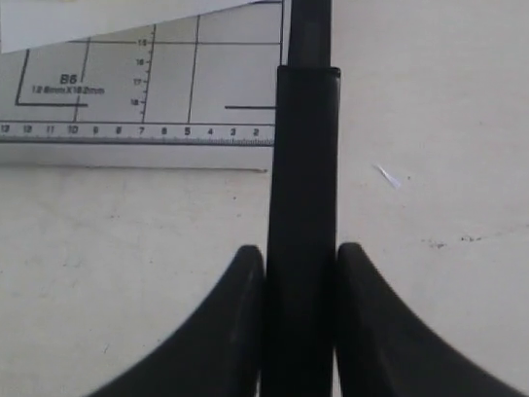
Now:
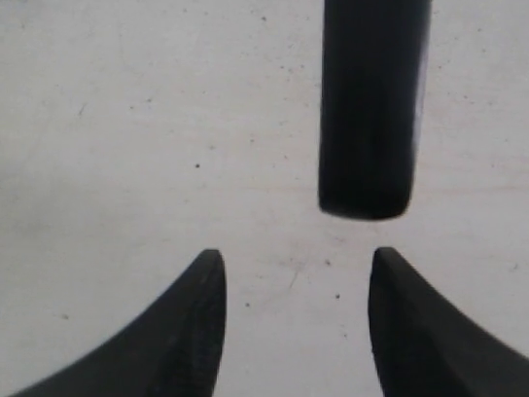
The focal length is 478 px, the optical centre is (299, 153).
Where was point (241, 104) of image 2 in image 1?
hidden
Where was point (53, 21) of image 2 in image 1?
[96, 281]
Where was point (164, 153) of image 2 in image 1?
hidden
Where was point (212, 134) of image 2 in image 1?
hidden
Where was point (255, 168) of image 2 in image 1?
hidden
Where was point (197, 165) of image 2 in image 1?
hidden
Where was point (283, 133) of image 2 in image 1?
hidden
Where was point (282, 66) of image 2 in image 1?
hidden
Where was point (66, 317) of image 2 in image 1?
out of view
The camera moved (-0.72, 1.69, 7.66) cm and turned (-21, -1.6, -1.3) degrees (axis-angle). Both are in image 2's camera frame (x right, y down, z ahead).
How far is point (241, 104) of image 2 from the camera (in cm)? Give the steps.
Same point in image 1: hidden, so can't triangulate
Estimated depth ≈ 16.5 cm
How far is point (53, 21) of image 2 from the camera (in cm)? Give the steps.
Same point in image 1: (96, 281)
Lens distortion: small
Corrected for the turn = (96, 281) rotated by (21, 1.6, 1.3) degrees = (116, 98)
Parallax in y = 98 - 21 = 77 px
Pixels from centre = 98 - 153 = -55 px
Depth = (focal length × move down - pixels from centre × move ahead) / parallax = (478 × 1.69 - (-55) × 7.66) / 77 = (807.82 - (-421.3)) / 77 = 1229.12 / 77 = 16.0 cm
